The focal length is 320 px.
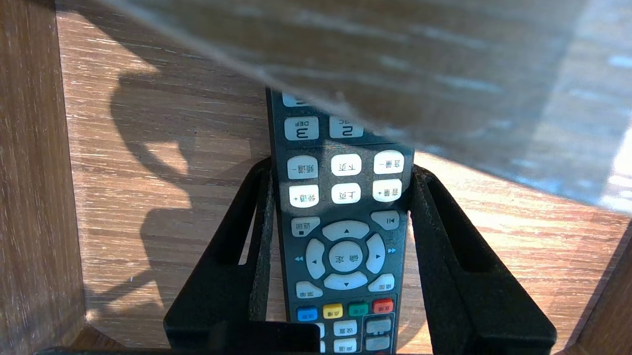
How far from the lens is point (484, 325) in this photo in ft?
0.22

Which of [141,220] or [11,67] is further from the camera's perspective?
[141,220]

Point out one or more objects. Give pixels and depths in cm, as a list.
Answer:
- drawer [29, 197]: 10.2 cm
- remote control [345, 231]: 12.1 cm

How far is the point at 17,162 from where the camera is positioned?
9.5 centimetres

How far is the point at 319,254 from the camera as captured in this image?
0.12 meters

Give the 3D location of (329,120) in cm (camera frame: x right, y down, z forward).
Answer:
(0.4, -2.1, 10.8)

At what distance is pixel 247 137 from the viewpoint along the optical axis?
123mm

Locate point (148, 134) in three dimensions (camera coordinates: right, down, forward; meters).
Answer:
(-0.063, -0.018, 0.119)

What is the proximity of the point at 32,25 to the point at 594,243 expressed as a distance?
0.24 metres

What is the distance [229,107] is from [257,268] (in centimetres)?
6.3

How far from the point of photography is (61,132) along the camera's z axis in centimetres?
11.3

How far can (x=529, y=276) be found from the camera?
156mm

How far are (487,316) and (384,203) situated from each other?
0.182ft

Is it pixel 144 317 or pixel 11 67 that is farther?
pixel 144 317

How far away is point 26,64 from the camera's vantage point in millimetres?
95

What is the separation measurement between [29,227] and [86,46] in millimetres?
63

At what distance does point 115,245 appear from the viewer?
133mm

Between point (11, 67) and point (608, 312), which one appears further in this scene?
point (608, 312)
